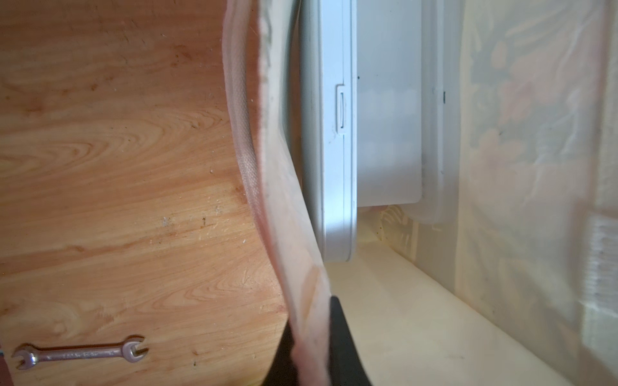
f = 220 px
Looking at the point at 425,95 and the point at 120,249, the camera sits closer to the point at 425,95.
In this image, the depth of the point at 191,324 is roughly 11.8 in.
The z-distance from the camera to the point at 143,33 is 10.6 in.
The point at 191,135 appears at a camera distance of 11.2 in.
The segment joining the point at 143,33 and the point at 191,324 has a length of 14.2 in.
